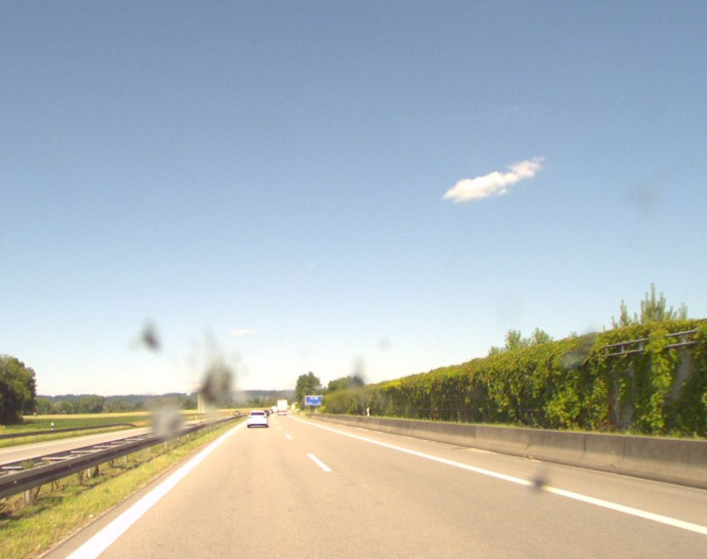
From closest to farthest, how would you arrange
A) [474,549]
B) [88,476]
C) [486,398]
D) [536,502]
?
[474,549] < [536,502] < [88,476] < [486,398]

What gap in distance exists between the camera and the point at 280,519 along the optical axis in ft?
28.7

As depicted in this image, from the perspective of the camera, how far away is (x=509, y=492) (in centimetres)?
1188

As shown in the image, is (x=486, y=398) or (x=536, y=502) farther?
(x=486, y=398)

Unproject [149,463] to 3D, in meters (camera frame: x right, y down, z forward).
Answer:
(-5.73, 5.02, 17.00)

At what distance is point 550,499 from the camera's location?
35.7 ft

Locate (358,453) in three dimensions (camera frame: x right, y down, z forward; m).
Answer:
(0.10, 5.82, 21.81)

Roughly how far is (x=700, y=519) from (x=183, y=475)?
1024 centimetres

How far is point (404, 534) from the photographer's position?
7757mm

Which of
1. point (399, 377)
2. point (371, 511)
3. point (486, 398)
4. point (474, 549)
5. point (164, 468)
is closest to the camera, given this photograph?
point (474, 549)

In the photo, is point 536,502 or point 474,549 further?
point 536,502

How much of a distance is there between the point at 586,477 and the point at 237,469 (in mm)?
8167

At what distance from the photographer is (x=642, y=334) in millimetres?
18232

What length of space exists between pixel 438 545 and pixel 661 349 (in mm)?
12240

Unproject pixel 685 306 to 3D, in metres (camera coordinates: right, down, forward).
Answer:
(10.65, 1.11, 23.77)

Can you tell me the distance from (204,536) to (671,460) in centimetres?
1013

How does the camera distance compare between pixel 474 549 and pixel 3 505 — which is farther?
pixel 3 505

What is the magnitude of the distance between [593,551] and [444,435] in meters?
22.1

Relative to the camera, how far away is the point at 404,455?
2104cm

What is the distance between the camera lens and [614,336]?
19.6 meters

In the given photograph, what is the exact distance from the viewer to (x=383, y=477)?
46.7 feet

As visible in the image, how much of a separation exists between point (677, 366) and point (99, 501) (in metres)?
13.9

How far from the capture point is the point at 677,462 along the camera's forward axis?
1350 cm
